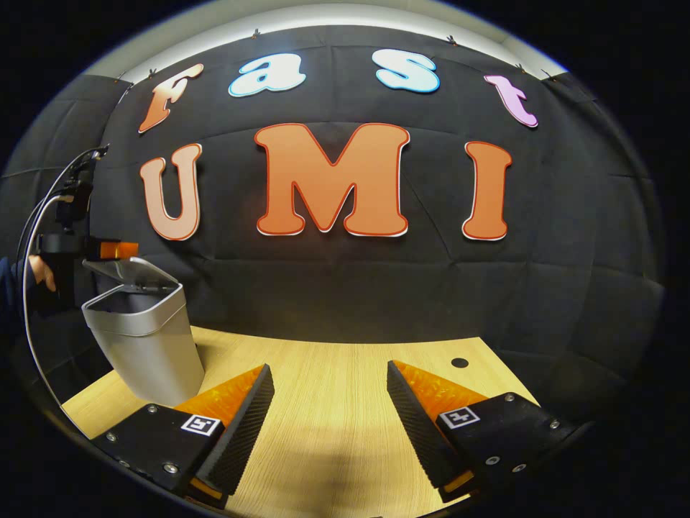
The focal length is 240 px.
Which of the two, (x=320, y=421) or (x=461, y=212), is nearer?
(x=320, y=421)

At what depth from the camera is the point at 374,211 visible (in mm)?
510

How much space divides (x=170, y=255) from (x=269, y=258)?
1.156 feet

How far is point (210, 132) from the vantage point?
17.91 inches

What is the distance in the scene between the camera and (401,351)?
628mm

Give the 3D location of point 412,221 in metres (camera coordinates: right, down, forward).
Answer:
(0.161, -0.100, 0.520)

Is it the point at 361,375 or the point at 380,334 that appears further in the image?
the point at 380,334

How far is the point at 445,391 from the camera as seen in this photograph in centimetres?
9.6

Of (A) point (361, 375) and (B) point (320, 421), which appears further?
(A) point (361, 375)

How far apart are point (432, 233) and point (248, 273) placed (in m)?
0.491

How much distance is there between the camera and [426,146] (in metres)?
0.457

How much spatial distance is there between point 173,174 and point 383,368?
0.864 meters

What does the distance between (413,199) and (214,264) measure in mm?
561

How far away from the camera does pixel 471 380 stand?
45.4cm

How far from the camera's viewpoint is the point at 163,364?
0.288 meters

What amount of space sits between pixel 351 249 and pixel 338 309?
19.7cm

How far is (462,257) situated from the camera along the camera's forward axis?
0.548 metres

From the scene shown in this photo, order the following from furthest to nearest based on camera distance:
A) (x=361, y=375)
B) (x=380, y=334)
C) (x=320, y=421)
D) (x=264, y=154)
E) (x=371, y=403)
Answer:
(x=380, y=334)
(x=361, y=375)
(x=264, y=154)
(x=371, y=403)
(x=320, y=421)

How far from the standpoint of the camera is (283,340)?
0.679m

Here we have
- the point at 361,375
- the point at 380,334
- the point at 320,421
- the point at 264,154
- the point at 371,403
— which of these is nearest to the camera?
the point at 320,421

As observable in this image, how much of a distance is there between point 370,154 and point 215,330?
785mm

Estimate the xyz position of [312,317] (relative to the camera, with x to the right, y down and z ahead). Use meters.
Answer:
(-0.091, 0.190, 0.634)

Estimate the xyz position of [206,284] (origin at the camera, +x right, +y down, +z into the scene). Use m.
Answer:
(-0.418, 0.087, 0.605)
